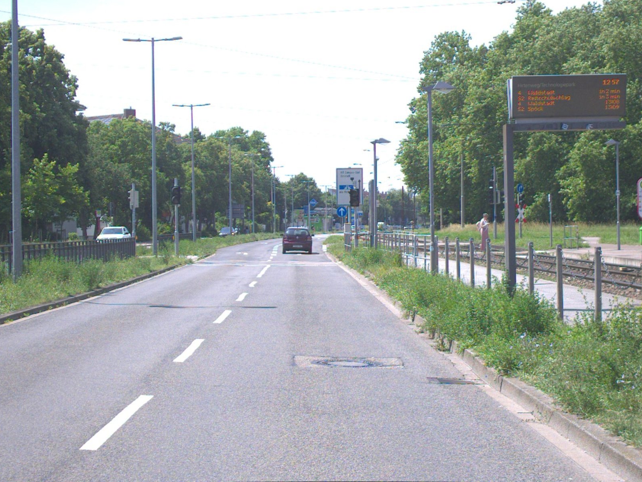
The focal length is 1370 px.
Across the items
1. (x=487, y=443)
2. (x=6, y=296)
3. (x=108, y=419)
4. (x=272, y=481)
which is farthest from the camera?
(x=6, y=296)

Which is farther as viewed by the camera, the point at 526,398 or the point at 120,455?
the point at 526,398

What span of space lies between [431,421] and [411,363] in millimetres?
4876

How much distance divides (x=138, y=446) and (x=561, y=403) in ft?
11.0

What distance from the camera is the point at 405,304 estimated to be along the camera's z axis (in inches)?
1022

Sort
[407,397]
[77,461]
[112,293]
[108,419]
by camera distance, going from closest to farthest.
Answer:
[77,461]
[108,419]
[407,397]
[112,293]

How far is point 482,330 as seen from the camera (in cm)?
1581

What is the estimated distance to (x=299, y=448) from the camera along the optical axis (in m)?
9.54

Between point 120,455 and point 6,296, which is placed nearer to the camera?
point 120,455

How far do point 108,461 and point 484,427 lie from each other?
3.12 metres

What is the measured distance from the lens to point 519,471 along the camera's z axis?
28.7 ft

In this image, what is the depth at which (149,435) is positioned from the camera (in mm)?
10102

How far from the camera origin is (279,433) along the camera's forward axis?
10143mm

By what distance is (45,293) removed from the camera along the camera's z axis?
24638mm

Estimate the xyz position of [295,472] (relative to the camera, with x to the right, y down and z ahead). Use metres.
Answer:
(-0.16, 1.44, 8.62)

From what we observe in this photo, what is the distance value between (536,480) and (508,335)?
664 cm

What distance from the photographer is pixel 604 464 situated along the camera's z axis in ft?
28.7

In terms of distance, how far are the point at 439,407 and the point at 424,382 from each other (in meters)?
2.08

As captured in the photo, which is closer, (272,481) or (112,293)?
(272,481)

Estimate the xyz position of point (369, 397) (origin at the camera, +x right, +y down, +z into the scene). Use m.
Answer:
(0.45, 1.44, 12.76)

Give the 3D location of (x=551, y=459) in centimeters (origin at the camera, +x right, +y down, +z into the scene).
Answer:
(153, 144, 911)

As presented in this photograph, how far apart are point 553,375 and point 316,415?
96.7 inches

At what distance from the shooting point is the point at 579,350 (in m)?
13.5
